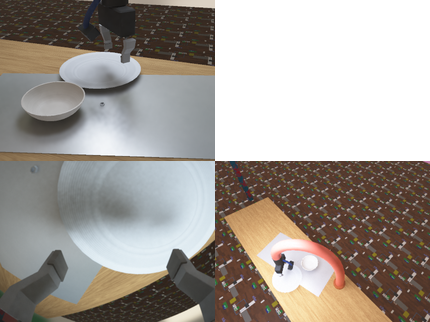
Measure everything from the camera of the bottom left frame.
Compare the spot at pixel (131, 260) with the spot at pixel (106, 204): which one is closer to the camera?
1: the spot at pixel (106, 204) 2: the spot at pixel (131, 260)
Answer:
1
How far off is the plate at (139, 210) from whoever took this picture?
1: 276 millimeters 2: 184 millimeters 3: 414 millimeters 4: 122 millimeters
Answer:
4
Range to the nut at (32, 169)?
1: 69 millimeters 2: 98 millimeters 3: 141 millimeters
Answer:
2
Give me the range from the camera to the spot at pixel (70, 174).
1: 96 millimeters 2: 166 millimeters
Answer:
1
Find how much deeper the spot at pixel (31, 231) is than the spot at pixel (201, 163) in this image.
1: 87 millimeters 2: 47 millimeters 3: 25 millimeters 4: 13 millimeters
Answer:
1
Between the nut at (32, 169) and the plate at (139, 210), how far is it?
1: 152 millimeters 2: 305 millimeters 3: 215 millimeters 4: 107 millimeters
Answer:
1
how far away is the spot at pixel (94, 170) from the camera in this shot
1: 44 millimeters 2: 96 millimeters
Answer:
2
